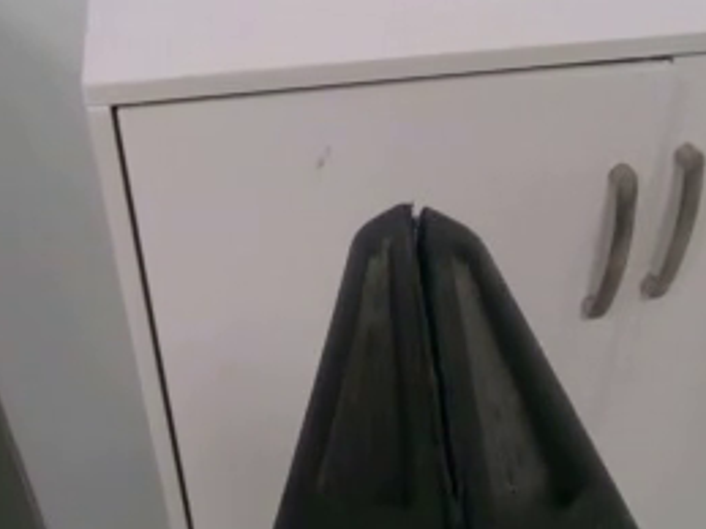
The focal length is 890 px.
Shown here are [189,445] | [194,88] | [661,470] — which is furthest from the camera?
[661,470]

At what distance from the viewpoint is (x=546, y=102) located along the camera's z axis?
0.38 m

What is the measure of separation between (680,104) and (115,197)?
245 millimetres

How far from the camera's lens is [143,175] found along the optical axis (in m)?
0.36

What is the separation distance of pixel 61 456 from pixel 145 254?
0.55 metres

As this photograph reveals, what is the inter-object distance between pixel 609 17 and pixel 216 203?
0.19 m

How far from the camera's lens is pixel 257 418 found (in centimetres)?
46.4

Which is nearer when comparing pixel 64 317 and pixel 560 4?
pixel 560 4

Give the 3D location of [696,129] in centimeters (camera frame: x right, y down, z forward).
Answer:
(15.4, -6.1, 41.0)

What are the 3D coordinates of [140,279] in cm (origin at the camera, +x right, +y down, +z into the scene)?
(-9.2, 0.7, 38.7)

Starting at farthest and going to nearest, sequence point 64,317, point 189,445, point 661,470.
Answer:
1. point 64,317
2. point 661,470
3. point 189,445

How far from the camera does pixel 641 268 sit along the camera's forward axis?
0.46 m

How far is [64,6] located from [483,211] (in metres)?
0.34

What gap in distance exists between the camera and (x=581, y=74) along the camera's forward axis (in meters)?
0.38

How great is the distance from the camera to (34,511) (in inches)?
34.62

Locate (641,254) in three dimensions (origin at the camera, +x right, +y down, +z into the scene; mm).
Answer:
(142, -4, 449)

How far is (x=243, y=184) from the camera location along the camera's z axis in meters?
0.37

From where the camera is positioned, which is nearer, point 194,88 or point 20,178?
point 194,88

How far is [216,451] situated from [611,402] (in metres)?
0.23

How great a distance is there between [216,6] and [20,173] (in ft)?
1.09

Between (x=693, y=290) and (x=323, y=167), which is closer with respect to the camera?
(x=323, y=167)

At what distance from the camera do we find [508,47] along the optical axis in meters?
0.36

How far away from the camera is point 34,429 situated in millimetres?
827
